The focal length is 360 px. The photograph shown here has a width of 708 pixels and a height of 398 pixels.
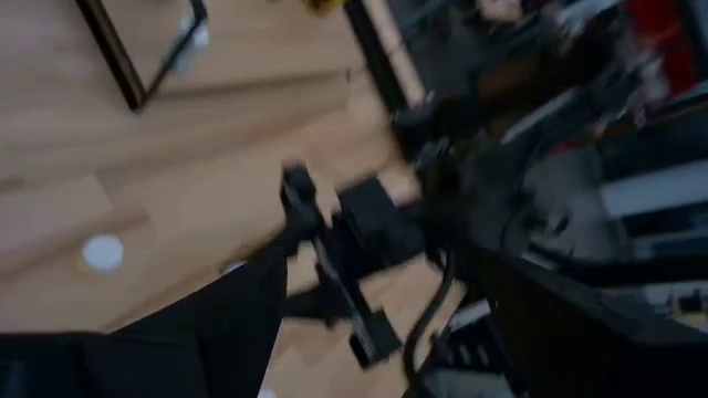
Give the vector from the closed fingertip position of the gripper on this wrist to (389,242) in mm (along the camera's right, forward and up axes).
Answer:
(14, 146, -9)

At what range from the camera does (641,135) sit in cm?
473.4

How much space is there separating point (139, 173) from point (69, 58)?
129mm

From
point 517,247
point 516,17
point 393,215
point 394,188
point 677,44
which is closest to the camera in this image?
point 393,215

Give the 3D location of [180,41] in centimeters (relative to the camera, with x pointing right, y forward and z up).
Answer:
(-14.3, 29.0, 13.1)

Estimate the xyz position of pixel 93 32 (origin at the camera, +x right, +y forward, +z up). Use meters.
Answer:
(-0.278, 0.375, 0.180)

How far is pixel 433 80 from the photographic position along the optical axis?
2904 millimetres

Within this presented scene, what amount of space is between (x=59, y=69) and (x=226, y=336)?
0.41 metres

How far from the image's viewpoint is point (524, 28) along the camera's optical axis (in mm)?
2229

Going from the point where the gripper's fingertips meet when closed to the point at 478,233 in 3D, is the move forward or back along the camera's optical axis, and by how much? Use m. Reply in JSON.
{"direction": "forward", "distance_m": 0.151}

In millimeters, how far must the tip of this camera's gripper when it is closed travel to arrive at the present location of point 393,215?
146

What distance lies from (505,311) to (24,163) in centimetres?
39.8

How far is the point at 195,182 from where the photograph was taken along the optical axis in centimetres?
41.6

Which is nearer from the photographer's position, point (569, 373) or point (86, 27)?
point (569, 373)

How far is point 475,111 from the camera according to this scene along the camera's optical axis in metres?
0.64

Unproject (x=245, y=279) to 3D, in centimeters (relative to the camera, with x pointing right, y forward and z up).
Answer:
(-2.5, 8.1, -1.7)

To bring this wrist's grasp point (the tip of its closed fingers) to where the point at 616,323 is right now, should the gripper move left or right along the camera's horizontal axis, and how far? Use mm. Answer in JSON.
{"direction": "right", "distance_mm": 35}

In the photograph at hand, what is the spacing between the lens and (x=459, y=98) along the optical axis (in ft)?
2.16

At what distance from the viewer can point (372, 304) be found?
0.58 meters

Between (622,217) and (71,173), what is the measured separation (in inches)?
244.53

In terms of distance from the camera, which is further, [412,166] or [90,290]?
[412,166]

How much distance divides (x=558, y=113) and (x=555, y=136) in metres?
0.03

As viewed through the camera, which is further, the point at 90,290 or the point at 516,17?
the point at 516,17

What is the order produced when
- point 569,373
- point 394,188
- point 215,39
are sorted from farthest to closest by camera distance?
point 394,188 → point 215,39 → point 569,373

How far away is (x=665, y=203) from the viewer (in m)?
4.70

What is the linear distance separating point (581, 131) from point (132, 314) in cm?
49.0

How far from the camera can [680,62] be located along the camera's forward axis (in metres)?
3.06
